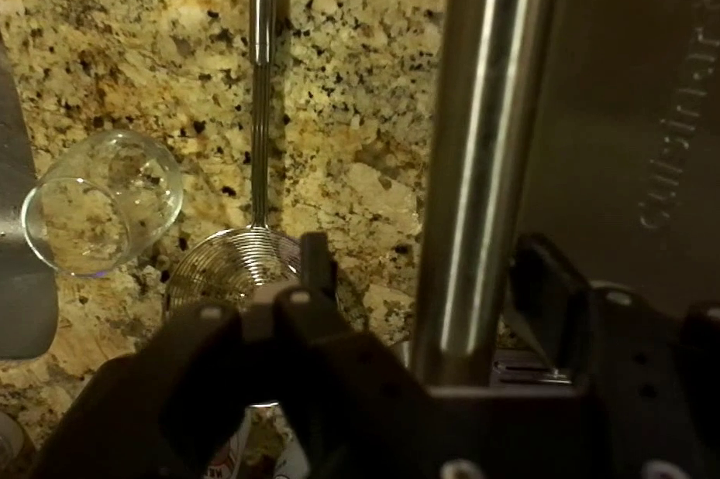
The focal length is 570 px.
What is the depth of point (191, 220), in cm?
46.0
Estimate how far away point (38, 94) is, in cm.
43.2
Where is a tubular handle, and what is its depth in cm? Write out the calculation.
Pixel: (494, 157)
Edges: (431, 153), (525, 166)
Apparent size = sqrt((525 - 431)^2 + (166 - 153)^2) = 95 px
True size ≈ 1.9 cm
Distance from the camera = focal length * true size / apparent size = 570 * 1.9 / 95 = 11.4 cm
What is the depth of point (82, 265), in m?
0.48
